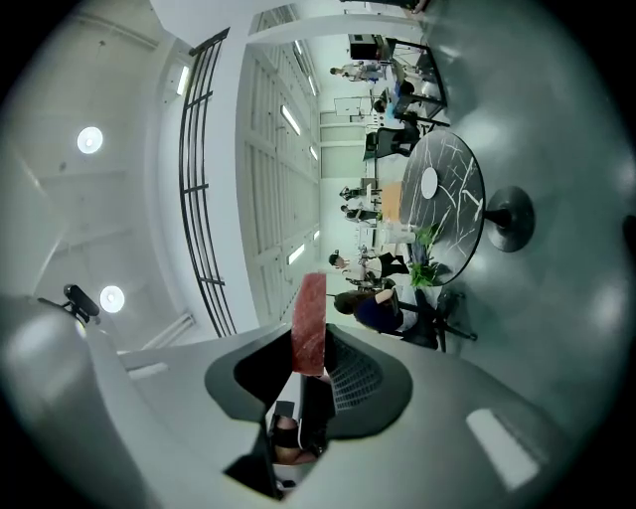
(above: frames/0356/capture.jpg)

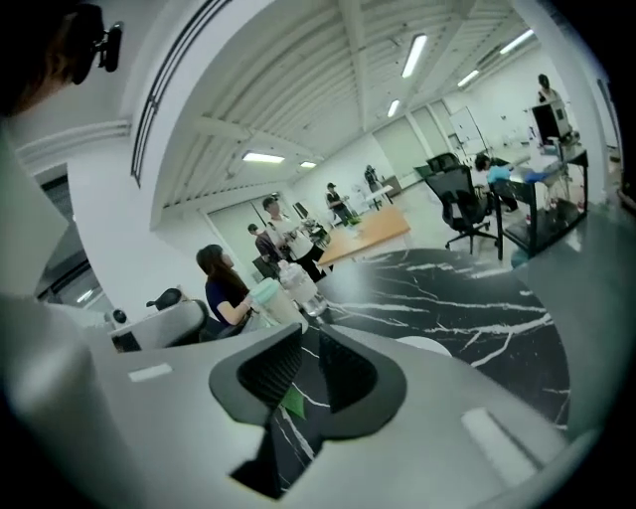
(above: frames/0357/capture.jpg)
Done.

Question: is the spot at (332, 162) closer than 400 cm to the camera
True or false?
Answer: false

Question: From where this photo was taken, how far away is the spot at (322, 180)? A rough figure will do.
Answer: 577 cm

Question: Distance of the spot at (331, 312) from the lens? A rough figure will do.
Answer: 46 cm

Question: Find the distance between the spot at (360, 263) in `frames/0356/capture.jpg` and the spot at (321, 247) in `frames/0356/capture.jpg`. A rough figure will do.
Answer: 493 cm

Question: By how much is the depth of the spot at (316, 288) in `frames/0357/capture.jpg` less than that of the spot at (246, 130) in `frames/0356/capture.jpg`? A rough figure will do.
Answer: 116 cm

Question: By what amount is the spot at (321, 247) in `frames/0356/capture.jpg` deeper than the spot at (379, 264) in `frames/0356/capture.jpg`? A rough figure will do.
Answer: 494 cm

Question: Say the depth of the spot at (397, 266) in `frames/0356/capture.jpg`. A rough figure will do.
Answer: 229 cm

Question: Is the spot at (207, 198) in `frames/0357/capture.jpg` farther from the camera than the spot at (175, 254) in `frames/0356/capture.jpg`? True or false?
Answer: true

